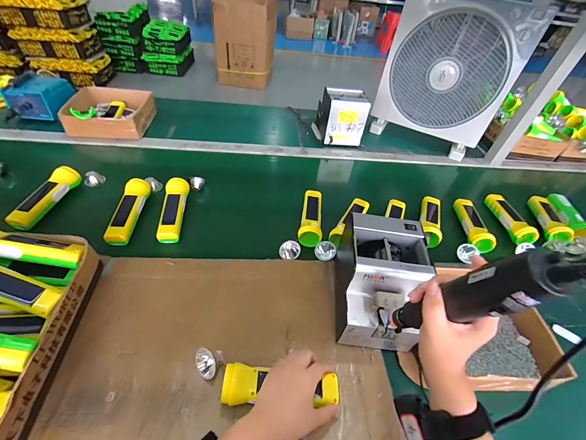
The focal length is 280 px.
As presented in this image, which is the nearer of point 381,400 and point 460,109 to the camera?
point 381,400

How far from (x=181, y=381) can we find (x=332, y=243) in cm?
36.3

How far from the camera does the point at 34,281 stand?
45.1cm

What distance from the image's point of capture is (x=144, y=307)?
490 mm

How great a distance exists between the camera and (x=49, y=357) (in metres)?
0.387

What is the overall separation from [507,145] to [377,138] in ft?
1.310

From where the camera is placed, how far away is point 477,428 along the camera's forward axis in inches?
11.39

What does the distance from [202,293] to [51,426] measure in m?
0.251

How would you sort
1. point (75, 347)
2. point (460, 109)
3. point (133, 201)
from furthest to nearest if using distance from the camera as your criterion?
point (460, 109) > point (133, 201) > point (75, 347)

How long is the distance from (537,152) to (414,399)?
3.227 ft

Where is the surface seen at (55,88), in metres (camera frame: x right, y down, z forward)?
(-0.724, -0.402, 0.864)

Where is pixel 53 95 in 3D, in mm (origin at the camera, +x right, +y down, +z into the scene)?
(-701, -364, 829)

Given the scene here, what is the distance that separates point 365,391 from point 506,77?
0.883 metres

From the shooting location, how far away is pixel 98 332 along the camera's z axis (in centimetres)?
45.4

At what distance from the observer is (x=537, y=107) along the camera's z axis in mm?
797

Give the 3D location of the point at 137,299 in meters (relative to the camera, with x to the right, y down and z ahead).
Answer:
(-0.274, 0.140, 0.497)

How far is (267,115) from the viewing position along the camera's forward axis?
1008 mm

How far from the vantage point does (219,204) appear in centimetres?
100.3

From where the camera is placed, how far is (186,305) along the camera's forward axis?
50.4 cm

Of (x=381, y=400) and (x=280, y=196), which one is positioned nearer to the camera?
(x=381, y=400)

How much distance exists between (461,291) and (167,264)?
1.614ft

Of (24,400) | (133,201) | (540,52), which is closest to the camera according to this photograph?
(24,400)

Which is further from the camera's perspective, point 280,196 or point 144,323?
point 280,196
